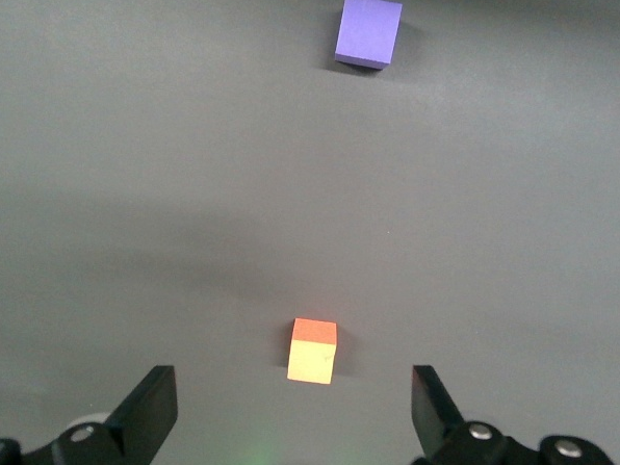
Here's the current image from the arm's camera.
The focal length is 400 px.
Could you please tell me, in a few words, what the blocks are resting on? A plain grey surface
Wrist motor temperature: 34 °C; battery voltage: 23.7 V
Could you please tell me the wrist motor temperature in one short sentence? The wrist motor temperature is 34 °C.
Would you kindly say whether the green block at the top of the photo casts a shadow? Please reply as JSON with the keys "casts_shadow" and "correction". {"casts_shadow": true, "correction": "The block at the top is purple, not green."}
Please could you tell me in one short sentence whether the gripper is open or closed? The gripper is open.
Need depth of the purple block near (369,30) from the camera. About 43.1 centimetres from the camera.
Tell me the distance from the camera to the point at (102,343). It's 61.5 centimetres away.
